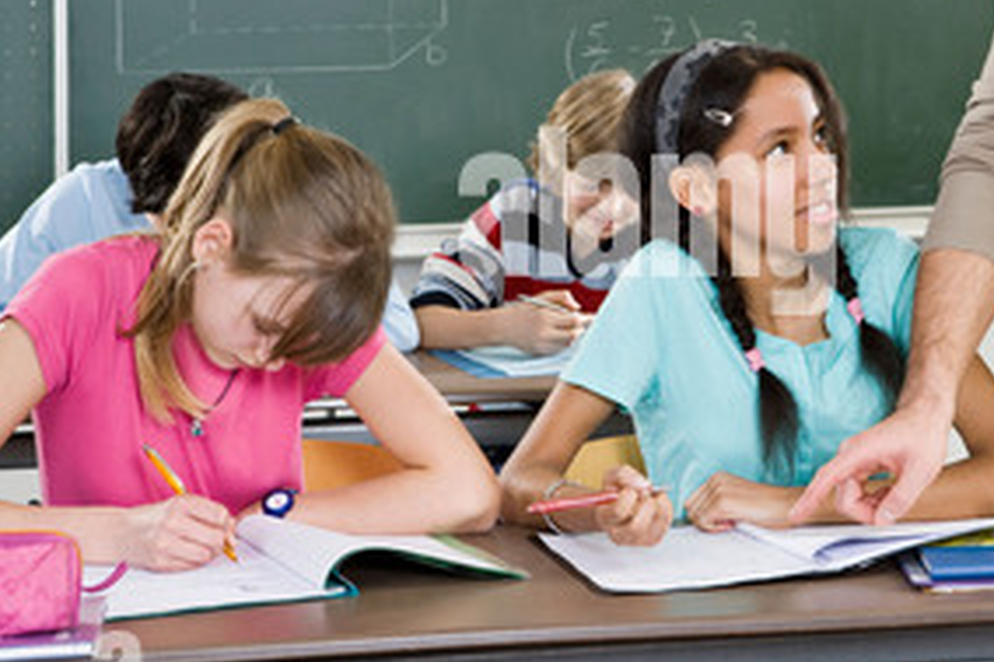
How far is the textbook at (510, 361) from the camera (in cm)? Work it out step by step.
Endpoints: (433, 356), (571, 356)
Actual size ≈ 22.6 cm
Apparent size = 571 - 433 = 138 px
Focal length ≈ 1930 px
Distance from the camera = focal length · actual size / apparent size = 1930 · 22.6 / 138 = 316.1 cm
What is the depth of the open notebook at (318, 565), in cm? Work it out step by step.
Endpoints: (104, 612), (521, 570)
Actual size ≈ 36.0 cm
Apparent size = √((521 - 104)² + (612 - 570)²) = 419 px
Distance from the camera = focal length · actual size / apparent size = 1930 · 36.0 / 419 = 165.8 cm
